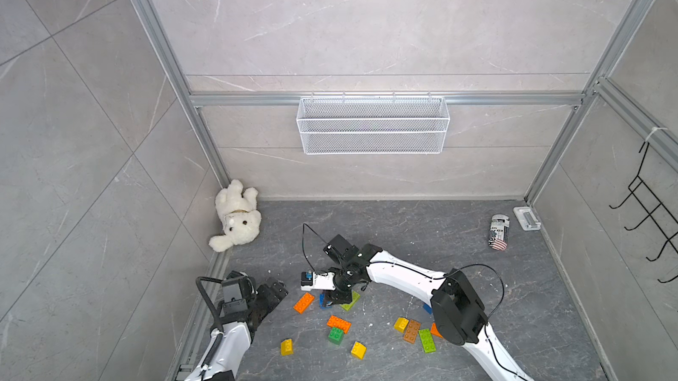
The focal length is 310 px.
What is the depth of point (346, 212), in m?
1.20
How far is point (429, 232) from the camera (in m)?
1.13
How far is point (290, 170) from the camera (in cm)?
116.7
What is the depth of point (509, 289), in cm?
98.3
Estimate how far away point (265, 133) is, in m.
1.04
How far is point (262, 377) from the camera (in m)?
0.82
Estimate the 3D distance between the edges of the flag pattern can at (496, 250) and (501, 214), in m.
0.15
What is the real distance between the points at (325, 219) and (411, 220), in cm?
32.4
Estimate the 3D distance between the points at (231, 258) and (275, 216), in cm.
22.0
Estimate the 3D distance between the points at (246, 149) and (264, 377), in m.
0.74
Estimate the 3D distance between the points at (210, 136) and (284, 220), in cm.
37.7
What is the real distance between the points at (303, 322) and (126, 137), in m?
0.65
